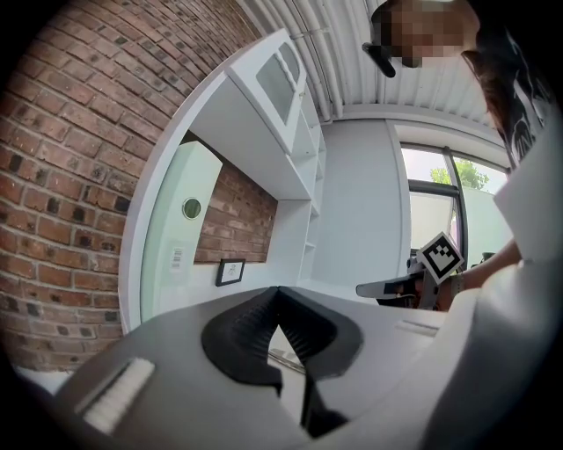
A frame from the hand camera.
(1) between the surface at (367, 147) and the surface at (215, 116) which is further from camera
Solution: The surface at (367, 147).
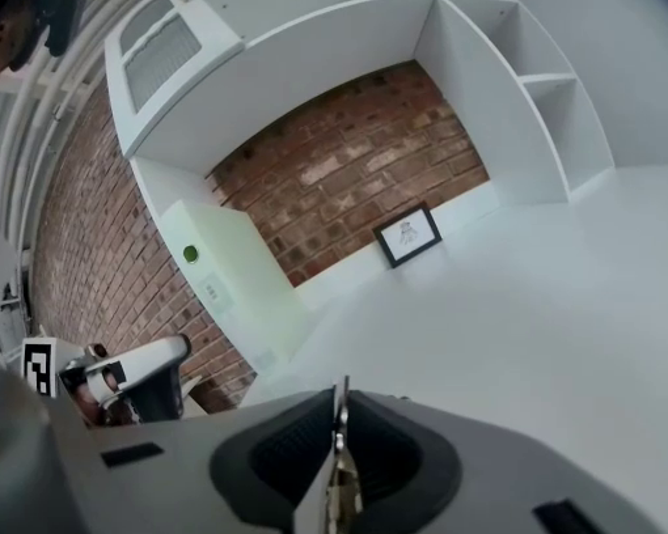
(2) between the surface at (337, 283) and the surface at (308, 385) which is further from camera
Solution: The surface at (337, 283).
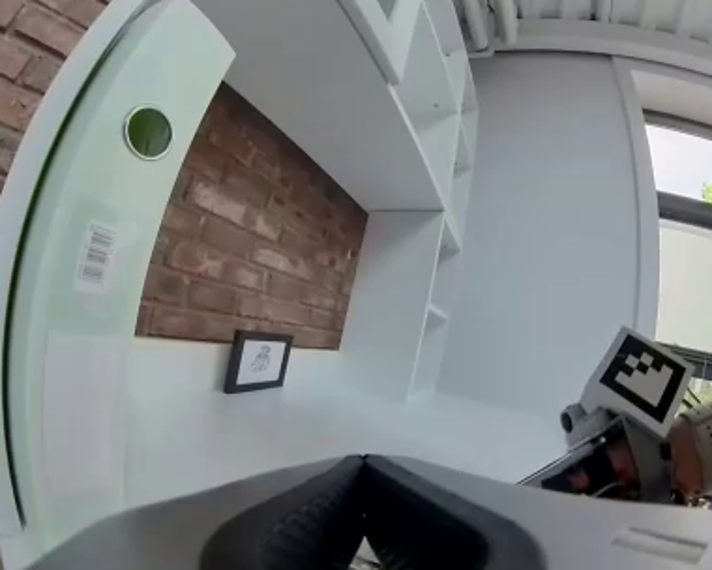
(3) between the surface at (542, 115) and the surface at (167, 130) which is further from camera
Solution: The surface at (542, 115).
